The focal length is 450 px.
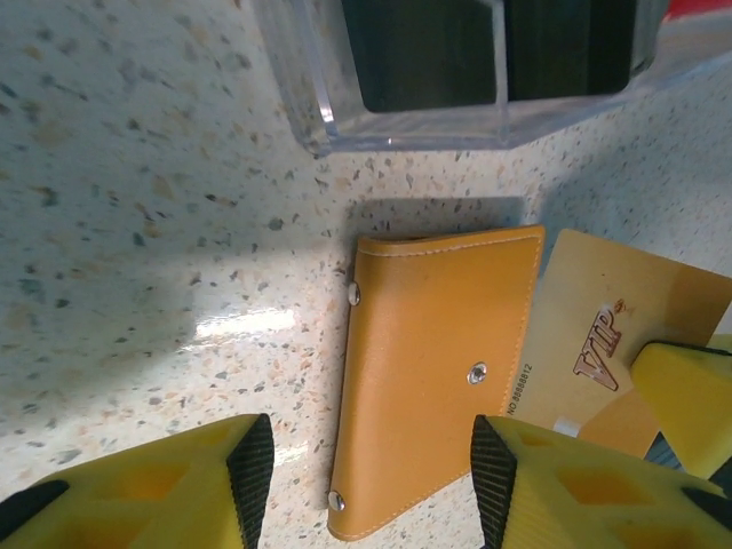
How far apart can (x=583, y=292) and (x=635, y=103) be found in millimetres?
88

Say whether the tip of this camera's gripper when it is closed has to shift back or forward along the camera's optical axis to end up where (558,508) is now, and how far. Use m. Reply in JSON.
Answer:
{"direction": "back", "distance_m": 0.036}

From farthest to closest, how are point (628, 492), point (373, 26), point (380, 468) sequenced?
point (380, 468) > point (373, 26) > point (628, 492)

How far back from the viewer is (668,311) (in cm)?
14.4

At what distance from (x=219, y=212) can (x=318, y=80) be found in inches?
1.49

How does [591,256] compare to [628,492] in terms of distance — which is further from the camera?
[591,256]

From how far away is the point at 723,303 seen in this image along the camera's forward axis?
13.6 centimetres

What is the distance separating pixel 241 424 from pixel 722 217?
1.104 feet

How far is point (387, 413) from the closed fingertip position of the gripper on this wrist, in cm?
4.7

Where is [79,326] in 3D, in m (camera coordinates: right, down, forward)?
(-0.060, 0.011, 0.092)

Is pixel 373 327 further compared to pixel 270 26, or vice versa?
pixel 373 327

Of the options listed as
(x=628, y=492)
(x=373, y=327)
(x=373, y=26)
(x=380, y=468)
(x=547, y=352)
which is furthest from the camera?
(x=547, y=352)

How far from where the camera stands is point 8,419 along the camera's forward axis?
0.090 metres

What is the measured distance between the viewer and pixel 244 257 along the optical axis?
10.8 centimetres

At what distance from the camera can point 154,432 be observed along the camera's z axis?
110 millimetres

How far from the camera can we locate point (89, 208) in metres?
0.086

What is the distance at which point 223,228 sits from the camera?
0.336ft

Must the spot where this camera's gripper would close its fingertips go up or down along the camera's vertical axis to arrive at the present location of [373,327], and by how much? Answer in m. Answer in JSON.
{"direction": "up", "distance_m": 0.019}

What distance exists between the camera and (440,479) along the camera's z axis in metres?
0.173

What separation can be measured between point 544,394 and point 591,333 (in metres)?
0.032

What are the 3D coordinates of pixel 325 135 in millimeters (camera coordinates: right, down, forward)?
(-10, -33, 106)

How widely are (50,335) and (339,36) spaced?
90mm

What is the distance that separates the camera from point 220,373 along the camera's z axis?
11.5 cm

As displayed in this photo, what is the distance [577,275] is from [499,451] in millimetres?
103

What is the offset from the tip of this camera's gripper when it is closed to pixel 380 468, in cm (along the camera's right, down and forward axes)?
(0.3, 3.0, 5.3)

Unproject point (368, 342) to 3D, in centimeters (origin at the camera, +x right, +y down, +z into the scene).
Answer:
(0.1, 1.9, 12.5)
